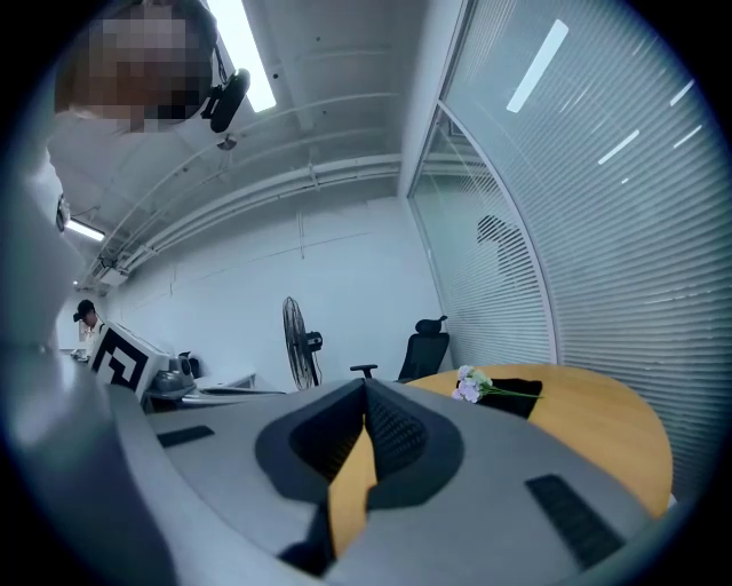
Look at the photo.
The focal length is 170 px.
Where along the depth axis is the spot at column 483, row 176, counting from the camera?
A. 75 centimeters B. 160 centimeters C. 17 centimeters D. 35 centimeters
A
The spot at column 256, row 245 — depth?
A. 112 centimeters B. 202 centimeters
B
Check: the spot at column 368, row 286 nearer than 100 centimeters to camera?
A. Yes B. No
B
